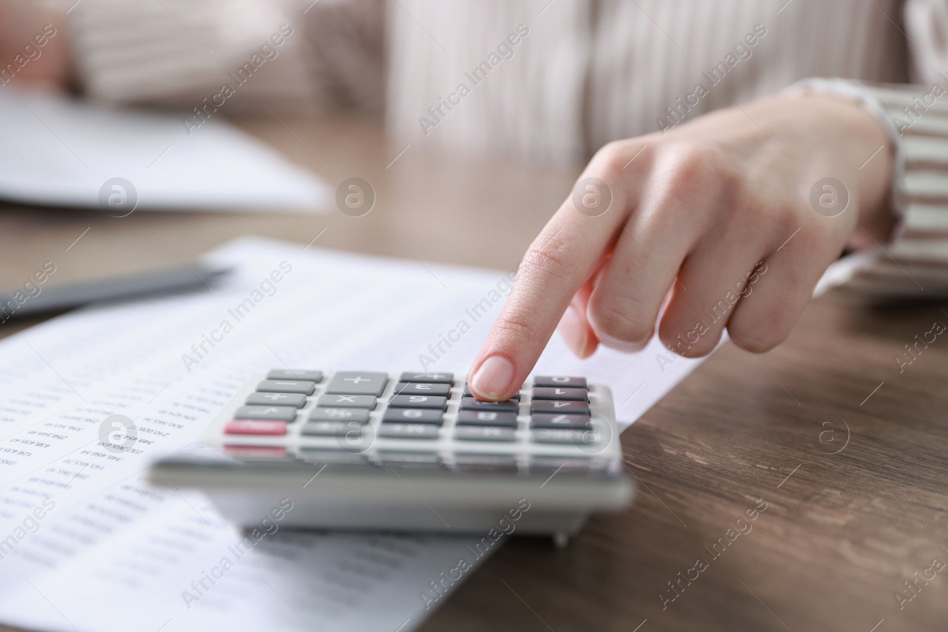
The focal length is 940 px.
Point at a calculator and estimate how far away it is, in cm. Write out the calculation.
Pixel: (407, 452)
Endpoints: (165, 456), (620, 456)
Size in pixels = 620 - 165 = 455 px
True size ~ 10.8 cm
Distance from the camera = focal length * true size / size in pixels = 940 * 10.8 / 455 = 22.3 cm
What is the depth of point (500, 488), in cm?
20.6
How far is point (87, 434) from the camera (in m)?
0.272
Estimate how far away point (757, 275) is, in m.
0.310
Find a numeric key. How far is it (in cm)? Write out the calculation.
Pixel: (412, 416)
Endpoints: (383, 416), (443, 416)
Size in pixels = 443 - 383 = 60 px
True size ~ 1.5 cm
Distance from the camera = focal length * true size / size in pixels = 940 * 1.5 / 60 = 23.5 cm
